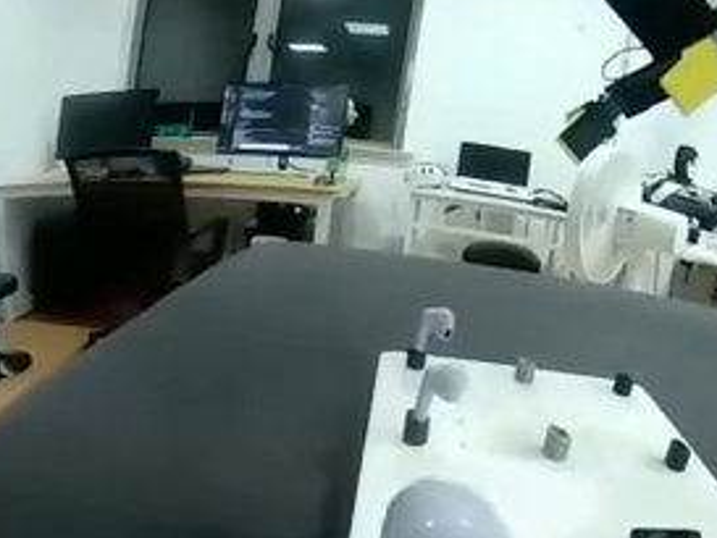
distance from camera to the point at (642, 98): 33 centimeters
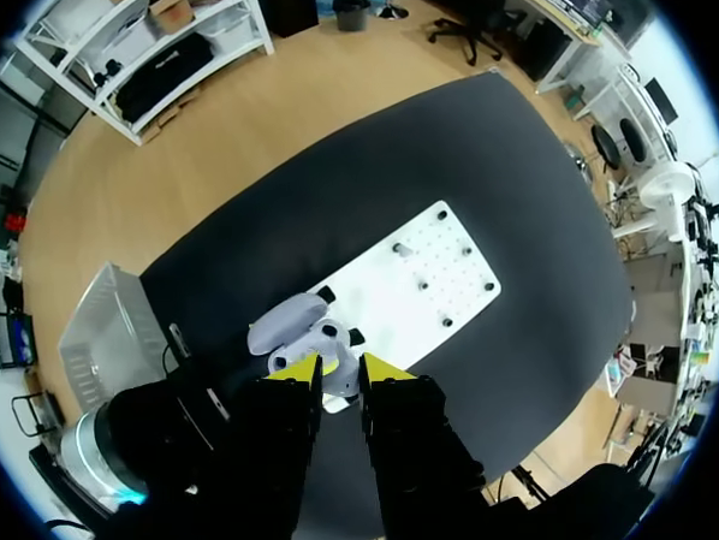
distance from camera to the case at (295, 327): 13 centimeters
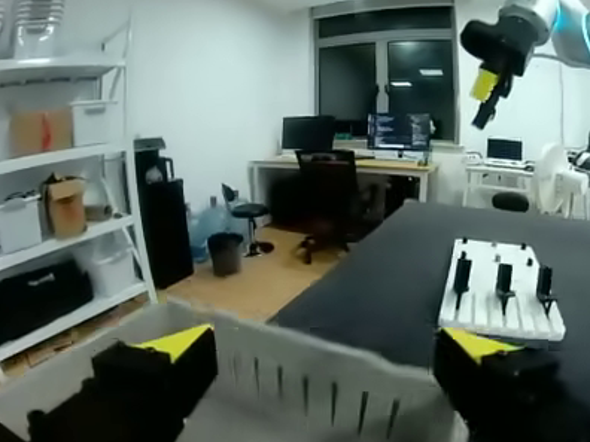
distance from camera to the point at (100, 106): 136 centimeters
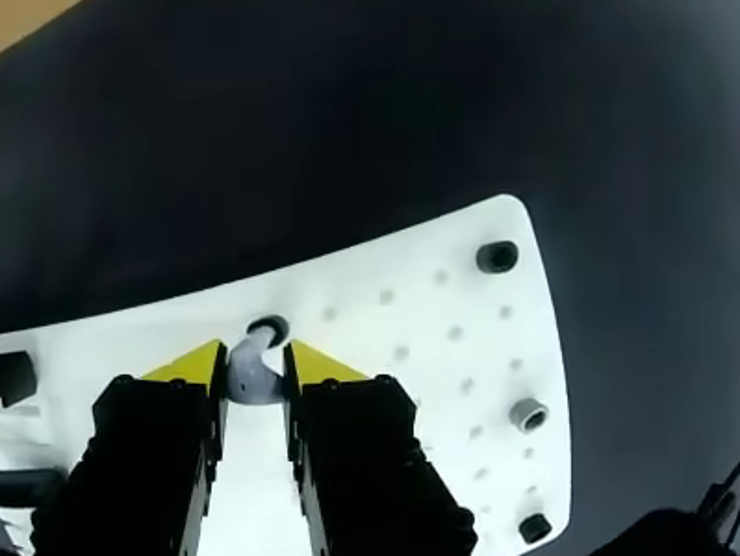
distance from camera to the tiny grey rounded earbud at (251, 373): 10 centimeters
